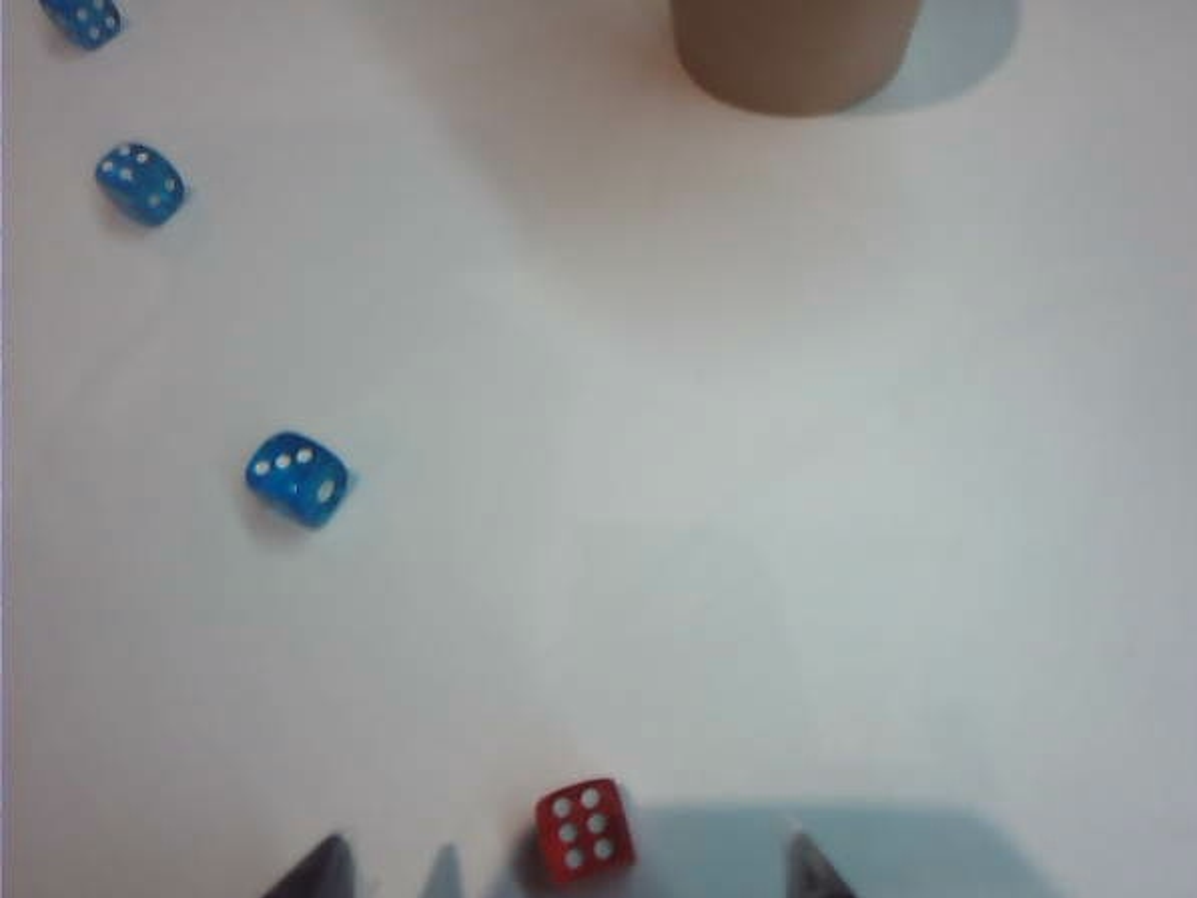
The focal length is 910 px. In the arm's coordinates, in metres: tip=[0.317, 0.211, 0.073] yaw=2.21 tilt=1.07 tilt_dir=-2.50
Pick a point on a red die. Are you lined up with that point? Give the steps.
Red die: at (582, 822)
Spot straight below the gripper: (585, 867)
Offset right in the picture ~ -0.001 m
Offset up in the picture ~ 0.006 m
Picture right, in the arm's axes = (cos(yaw), sin(yaw)) = (cos(2.21), sin(2.21)) = (-0.597, 0.803)
Picture up, in the arm's axes = (-sin(yaw), cos(yaw)) = (-0.803, -0.597)
Move = offset right * picture right + offset up * picture up = -0.001 * (-0.597, 0.803) + 0.006 * (-0.803, -0.597) = (-0.004, -0.004) m
Target = tip + move = (0.317, 0.211) + (-0.004, -0.004) = (0.313, 0.207) m
Distance to move = sqrt((-0.004)**2 + (-0.004)**2) = 0.006 m
Lined up (within 0.02 m)? 0.006 < 0.02, so yes
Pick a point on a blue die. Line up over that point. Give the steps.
Blue die: at (295, 476)
Spot straight below the gripper: (585, 867)
Offset right in the picture ~ -0.051 m
Offset up in the picture ~ 0.058 m
Picture right, in the arm's axes = (cos(yaw), sin(yaw)) = (cos(2.21), sin(2.21)) = (-0.597, 0.803)
Picture up, in the arm's axes = (-sin(yaw), cos(yaw)) = (-0.803, -0.597)
Move = offset right * picture right + offset up * picture up = -0.051 * (-0.597, 0.803) + 0.058 * (-0.803, -0.597) = (-0.016, -0.076) m
Target = tip + move = (0.317, 0.211) + (-0.016, -0.076) = (0.301, 0.135) m
Distance to move = sqrt((-0.016)**2 + (-0.076)**2) = 0.078 m
Lined up before the move (within 0.02 m)? 0.078 >= 0.02, so no
